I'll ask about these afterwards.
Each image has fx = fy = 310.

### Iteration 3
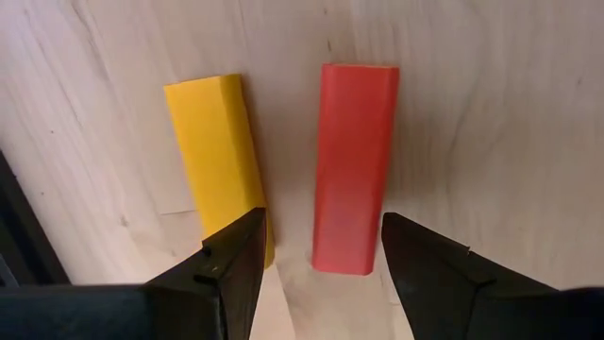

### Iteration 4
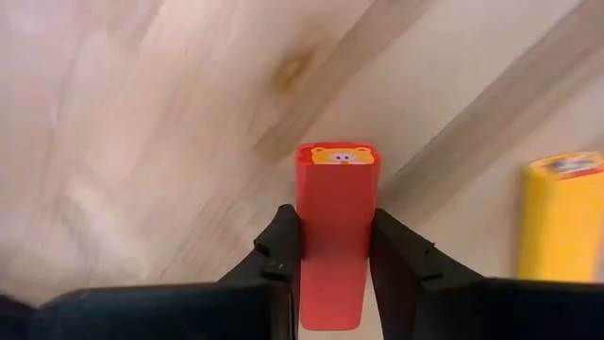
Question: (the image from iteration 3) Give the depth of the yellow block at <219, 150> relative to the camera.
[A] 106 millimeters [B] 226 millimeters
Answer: A

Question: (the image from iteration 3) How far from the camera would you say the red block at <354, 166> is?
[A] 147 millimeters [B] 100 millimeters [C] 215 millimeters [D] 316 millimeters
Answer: B

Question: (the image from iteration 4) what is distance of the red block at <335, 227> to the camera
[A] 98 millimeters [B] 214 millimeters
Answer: A

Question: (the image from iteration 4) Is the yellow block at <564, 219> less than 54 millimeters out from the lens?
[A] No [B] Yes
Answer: A

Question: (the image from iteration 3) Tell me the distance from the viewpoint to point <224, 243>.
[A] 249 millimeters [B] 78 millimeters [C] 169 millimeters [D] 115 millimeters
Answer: B

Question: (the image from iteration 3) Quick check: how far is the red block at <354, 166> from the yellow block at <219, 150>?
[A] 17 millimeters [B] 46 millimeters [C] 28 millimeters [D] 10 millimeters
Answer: B

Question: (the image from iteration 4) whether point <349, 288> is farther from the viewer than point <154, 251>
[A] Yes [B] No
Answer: B

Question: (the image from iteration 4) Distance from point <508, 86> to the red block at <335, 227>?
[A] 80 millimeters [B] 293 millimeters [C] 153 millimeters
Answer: A

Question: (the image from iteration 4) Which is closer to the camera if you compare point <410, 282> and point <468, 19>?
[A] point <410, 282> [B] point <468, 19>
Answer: A

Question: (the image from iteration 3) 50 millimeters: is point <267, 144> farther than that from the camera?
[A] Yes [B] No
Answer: A

